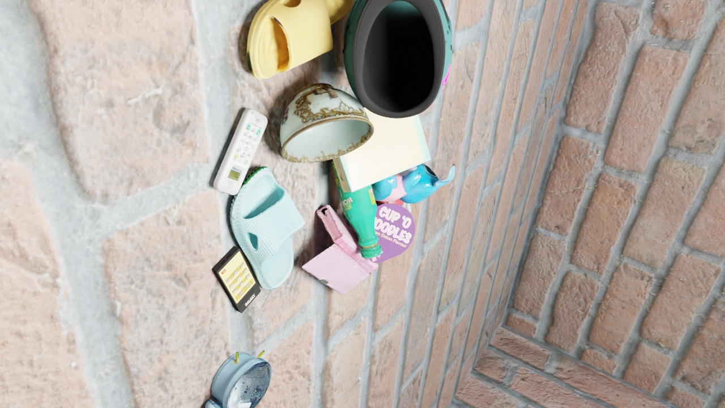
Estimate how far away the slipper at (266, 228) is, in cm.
91.3
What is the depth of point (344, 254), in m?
1.08
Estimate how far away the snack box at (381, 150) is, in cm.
100.3
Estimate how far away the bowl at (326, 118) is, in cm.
86.6
